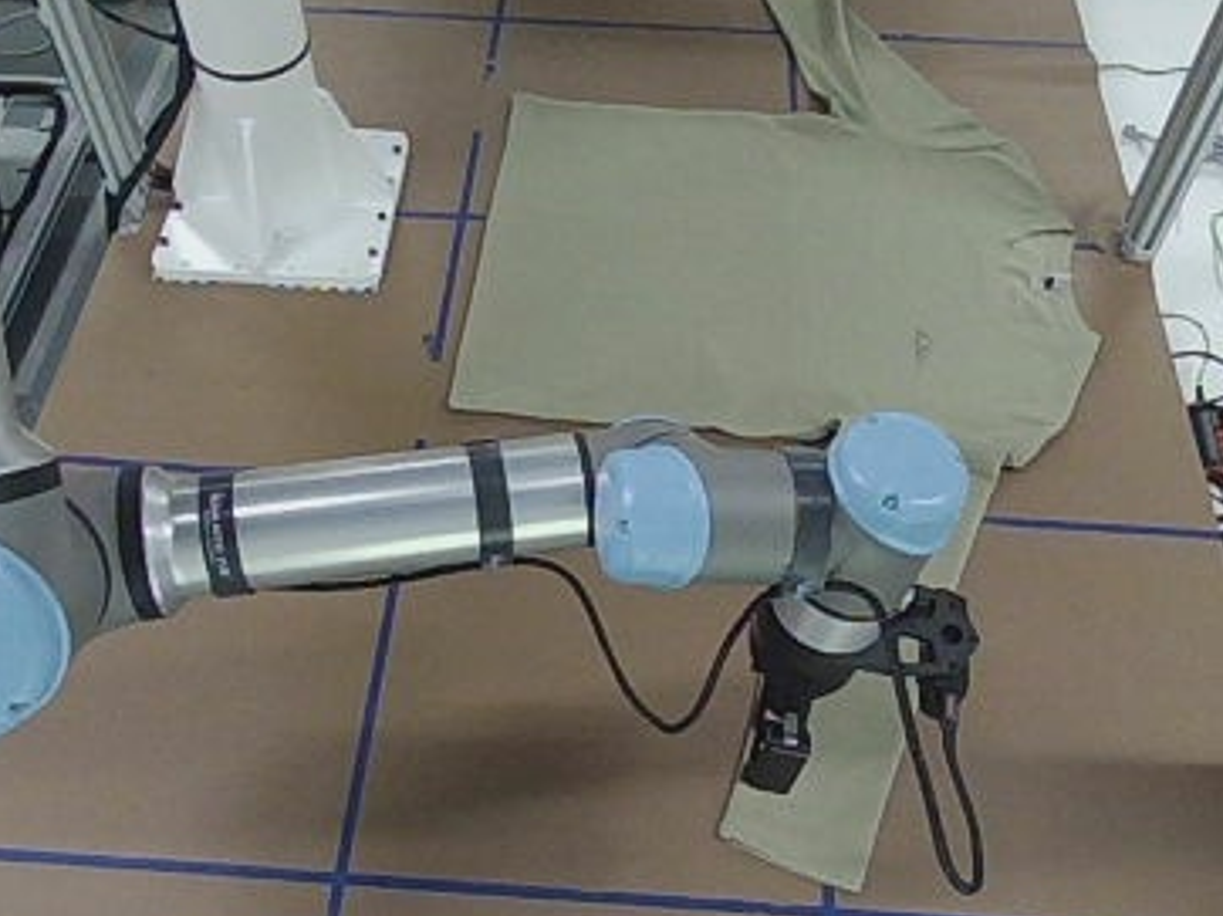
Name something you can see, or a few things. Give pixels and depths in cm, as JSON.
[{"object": "aluminium frame post", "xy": [1140, 218], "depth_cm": 138.1}]
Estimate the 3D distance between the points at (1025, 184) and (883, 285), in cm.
26.0
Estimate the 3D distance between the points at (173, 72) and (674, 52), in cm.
68.0
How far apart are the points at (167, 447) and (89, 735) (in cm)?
32.1
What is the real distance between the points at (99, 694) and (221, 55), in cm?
63.7
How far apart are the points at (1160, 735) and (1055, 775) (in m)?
0.105
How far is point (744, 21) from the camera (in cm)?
171.5
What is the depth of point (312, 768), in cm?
107.7
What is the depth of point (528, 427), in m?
1.295
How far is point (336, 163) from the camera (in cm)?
141.4
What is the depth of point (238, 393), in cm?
132.2
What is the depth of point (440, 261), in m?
1.440
